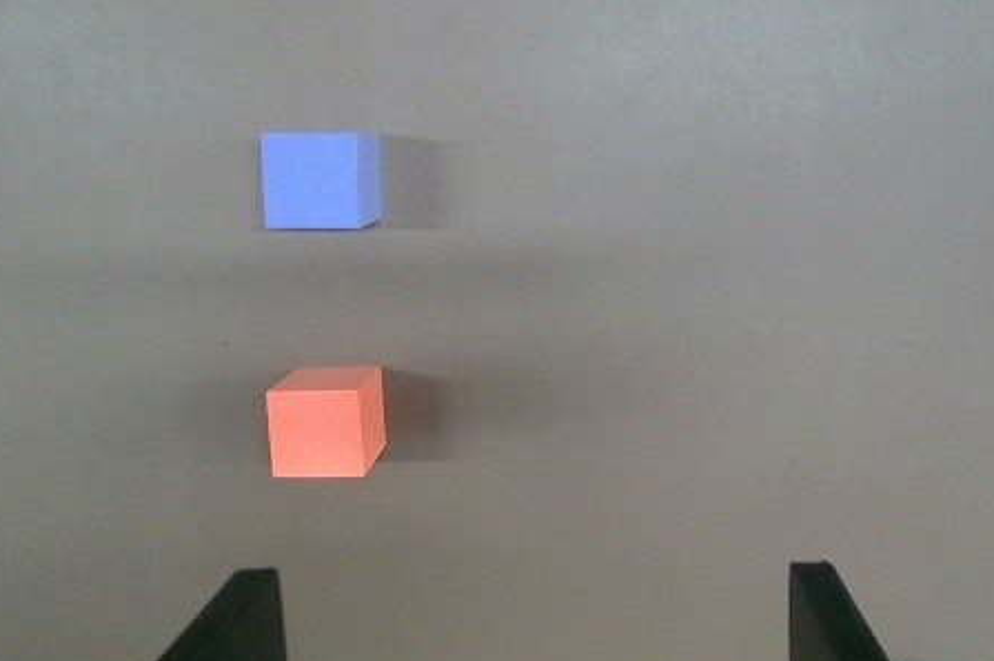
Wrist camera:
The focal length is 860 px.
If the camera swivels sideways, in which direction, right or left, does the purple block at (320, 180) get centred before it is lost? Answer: Left
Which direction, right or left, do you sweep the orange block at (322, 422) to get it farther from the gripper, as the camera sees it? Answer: Left
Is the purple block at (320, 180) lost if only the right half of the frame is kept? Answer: Yes
